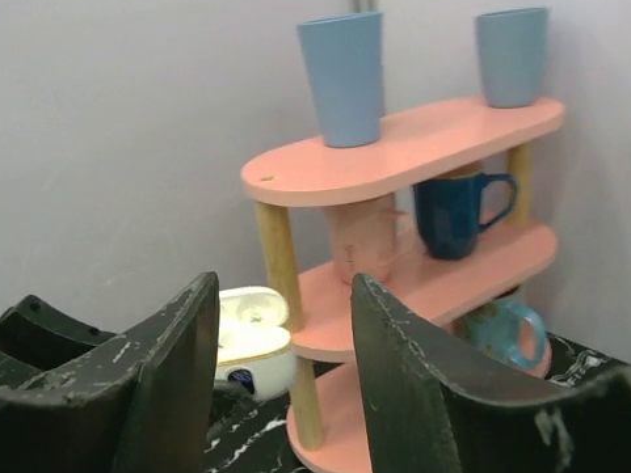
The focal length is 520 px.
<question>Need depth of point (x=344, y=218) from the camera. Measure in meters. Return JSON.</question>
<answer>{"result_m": 0.549}</answer>
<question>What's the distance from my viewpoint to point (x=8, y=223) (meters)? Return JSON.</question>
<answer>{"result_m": 0.564}</answer>
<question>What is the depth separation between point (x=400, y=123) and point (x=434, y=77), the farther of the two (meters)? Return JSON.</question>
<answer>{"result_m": 0.162}</answer>
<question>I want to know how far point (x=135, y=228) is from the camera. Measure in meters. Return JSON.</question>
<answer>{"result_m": 0.661}</answer>
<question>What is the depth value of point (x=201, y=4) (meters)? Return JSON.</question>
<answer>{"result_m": 0.644}</answer>
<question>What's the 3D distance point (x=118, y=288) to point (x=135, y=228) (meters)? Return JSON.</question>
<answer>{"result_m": 0.083}</answer>
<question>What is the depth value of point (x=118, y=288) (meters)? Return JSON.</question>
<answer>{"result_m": 0.665}</answer>
